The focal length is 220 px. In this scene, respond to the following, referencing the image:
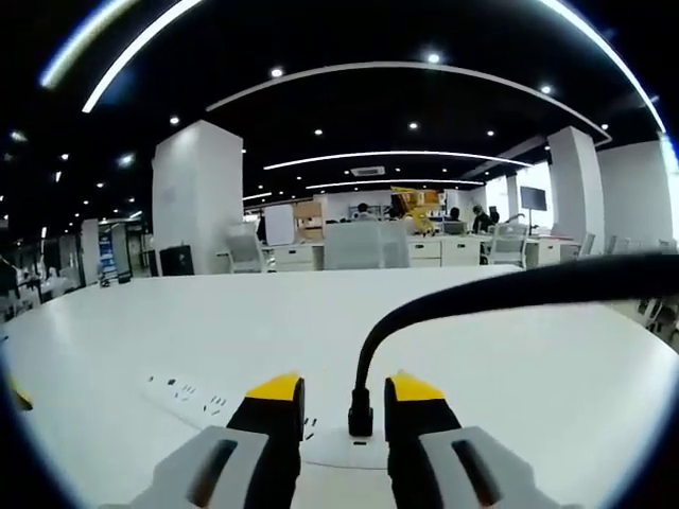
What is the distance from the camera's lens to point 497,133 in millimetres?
2926

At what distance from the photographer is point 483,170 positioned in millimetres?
4619

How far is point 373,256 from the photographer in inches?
46.81

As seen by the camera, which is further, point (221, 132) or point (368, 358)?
point (221, 132)

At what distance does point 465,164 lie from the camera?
15.123 feet

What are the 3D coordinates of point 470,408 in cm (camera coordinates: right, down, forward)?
(10.2, 11.1, 13.3)

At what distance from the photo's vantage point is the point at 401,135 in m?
3.756

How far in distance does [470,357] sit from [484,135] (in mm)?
4830

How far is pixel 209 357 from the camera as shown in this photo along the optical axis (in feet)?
0.754

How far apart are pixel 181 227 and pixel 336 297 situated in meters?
2.686

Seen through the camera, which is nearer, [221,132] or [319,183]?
[221,132]

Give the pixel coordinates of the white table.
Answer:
[552, 403]

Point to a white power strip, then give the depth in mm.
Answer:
(186, 392), 159 mm

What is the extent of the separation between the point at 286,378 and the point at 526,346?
0.270m

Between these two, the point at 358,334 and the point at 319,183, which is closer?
the point at 358,334

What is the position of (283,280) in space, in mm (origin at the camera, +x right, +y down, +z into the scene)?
(-173, 30, 641)

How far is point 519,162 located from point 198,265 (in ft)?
21.852

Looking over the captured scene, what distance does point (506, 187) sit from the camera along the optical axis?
15.190 ft

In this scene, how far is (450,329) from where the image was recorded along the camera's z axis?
27.4 centimetres

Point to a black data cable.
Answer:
(477, 300)
